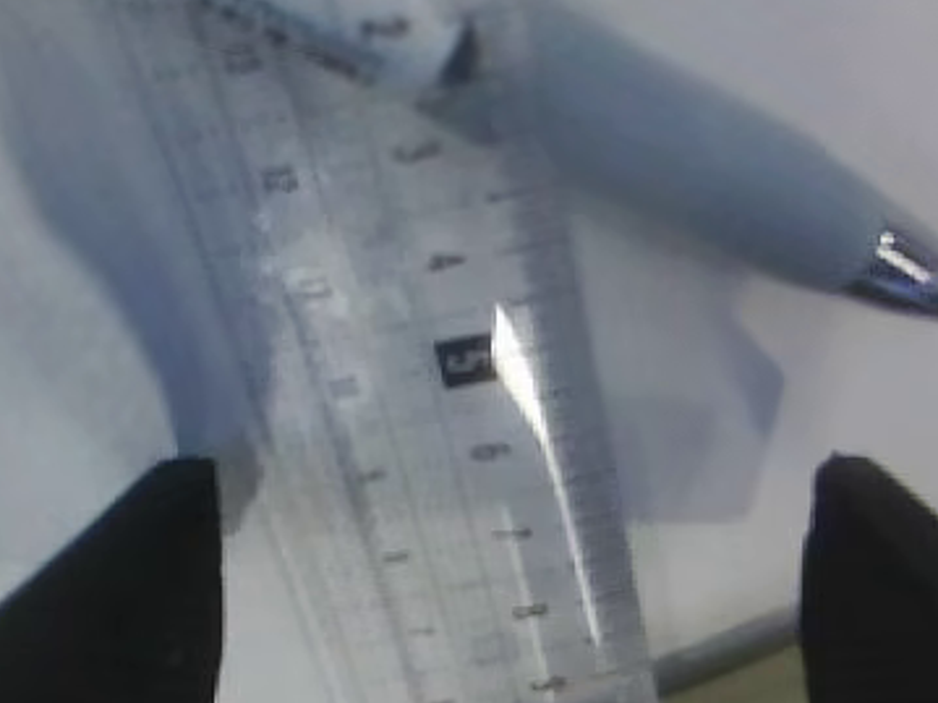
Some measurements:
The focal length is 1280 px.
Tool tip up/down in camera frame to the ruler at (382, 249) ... up
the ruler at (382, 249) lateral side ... left
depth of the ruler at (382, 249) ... 4 inches
